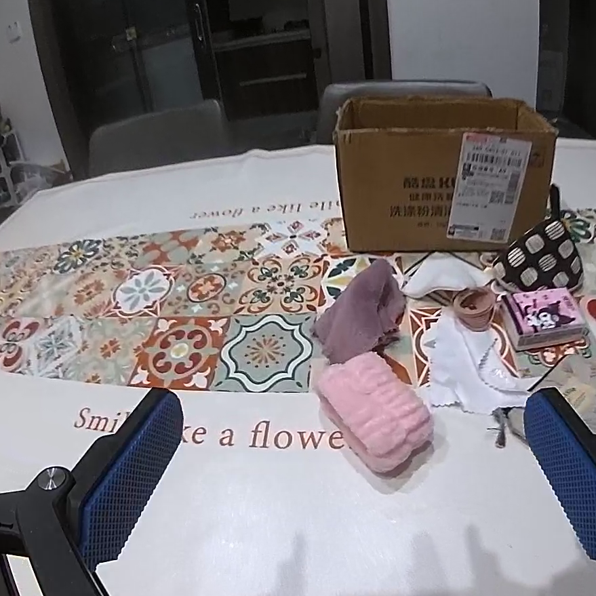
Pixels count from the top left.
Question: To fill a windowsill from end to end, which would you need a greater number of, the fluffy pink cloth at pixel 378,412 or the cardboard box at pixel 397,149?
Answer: The fluffy pink cloth.

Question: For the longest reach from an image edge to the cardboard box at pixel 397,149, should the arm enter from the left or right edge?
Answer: Left.

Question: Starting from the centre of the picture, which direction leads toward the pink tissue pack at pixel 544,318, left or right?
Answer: Right.

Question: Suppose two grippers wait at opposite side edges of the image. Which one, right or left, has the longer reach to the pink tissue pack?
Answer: Left.

